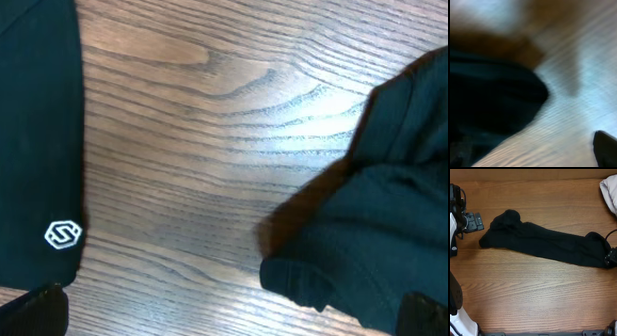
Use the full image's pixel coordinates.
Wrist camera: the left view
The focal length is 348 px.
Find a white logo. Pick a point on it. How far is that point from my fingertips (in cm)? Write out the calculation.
Where the fingertips would meet: at (232, 304), depth ≈ 9.5 cm
White logo: at (63, 236), depth ≈ 20.2 cm
Ahead = object depth − fingertip depth = 20.2 − 9.5 = 10.7 cm
Right of the fingertips ≈ -10.0 cm
Down from the fingertips ≈ -0.2 cm
Straight-line distance = √(ahead² + right² + down²) = √(10.7² + (-10.0)² + (-0.2)²) = 14.6 cm
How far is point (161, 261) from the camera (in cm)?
22.0
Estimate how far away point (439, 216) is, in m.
0.20
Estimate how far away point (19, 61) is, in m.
0.20
